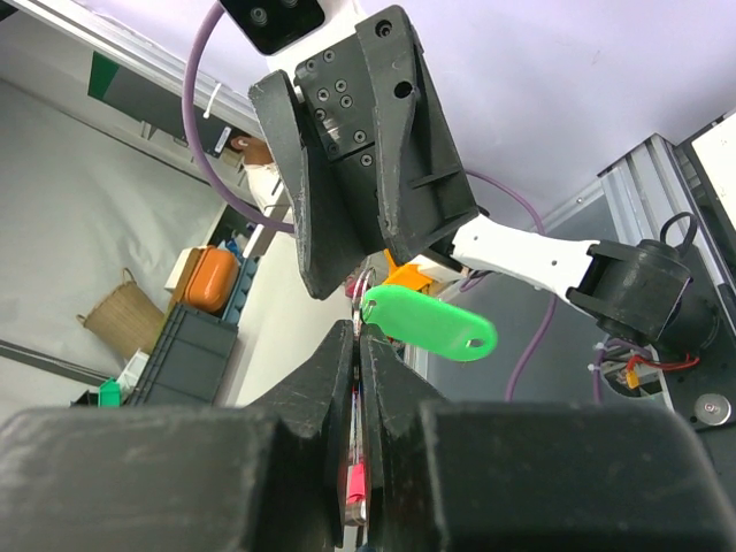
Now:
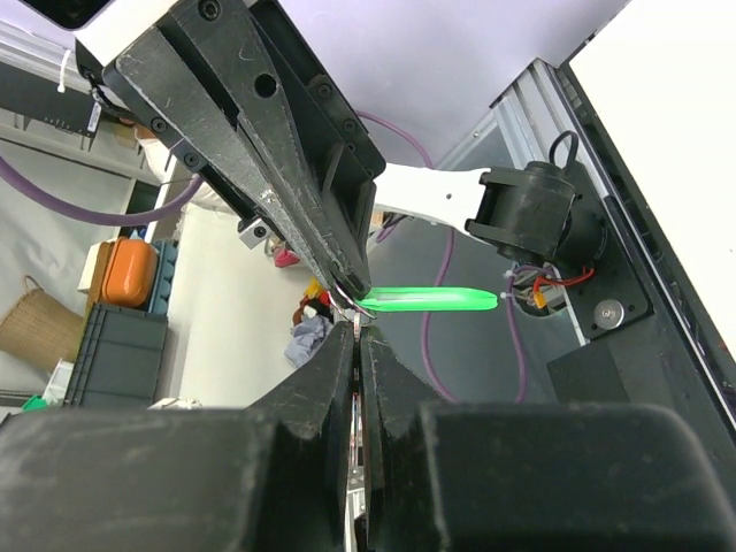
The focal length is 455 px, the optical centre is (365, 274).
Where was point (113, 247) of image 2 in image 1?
[202, 254]
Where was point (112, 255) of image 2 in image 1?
[199, 261]
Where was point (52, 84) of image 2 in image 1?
[199, 110]
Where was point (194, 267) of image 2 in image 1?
[270, 284]
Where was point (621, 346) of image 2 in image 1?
[723, 447]
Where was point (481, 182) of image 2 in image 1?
[588, 253]
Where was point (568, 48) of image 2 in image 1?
[692, 128]
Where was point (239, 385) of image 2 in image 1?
hidden
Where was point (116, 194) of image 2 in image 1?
[212, 206]
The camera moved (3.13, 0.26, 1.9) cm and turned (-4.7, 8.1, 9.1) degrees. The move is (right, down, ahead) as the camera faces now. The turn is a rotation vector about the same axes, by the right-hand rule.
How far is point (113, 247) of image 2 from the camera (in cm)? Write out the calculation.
In image 1: (202, 254)
Lens distortion: small
Corrected for the turn = (202, 254) rotated by (4.7, -8.1, -9.1) degrees = (120, 247)
Parallax in x = 120 − 113 = 7 px, too small to triangulate
Estimated depth ≈ 228.3 cm
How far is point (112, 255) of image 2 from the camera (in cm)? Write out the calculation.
In image 1: (199, 261)
Lens distortion: small
Corrected for the turn = (199, 261) rotated by (4.7, -8.1, -9.1) degrees = (118, 255)
Parallax in x = 118 − 112 = 6 px, too small to triangulate
Estimated depth ≈ 225.3 cm
